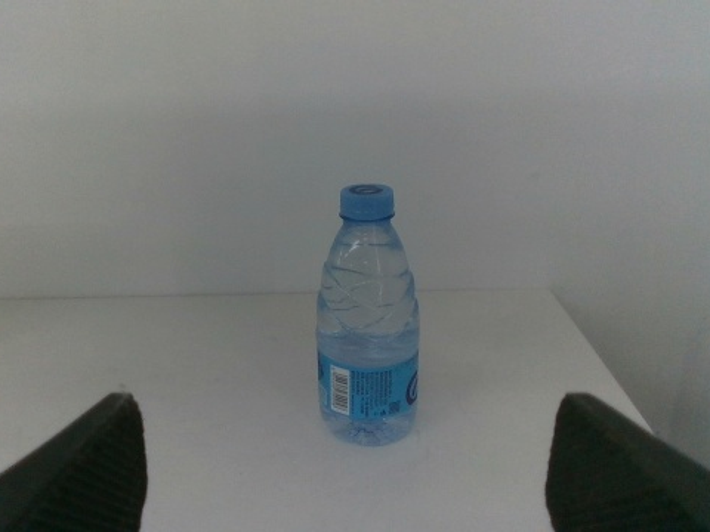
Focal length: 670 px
Tell me which of the surface at (499, 396) and the surface at (244, 58) sits nearer to the lens. Reply in plain English.
Out of the surface at (499, 396) and the surface at (244, 58), closest to the camera is the surface at (499, 396).

Tell me which of the surface at (534, 429) and the surface at (308, 31) sits nearer to the lens. Reply in plain English.
Out of the surface at (534, 429) and the surface at (308, 31), closest to the camera is the surface at (534, 429).

Tell me which of the surface at (379, 120) and the surface at (564, 442) sits nearer to the lens. Reply in plain English.
Out of the surface at (379, 120) and the surface at (564, 442), closest to the camera is the surface at (564, 442).

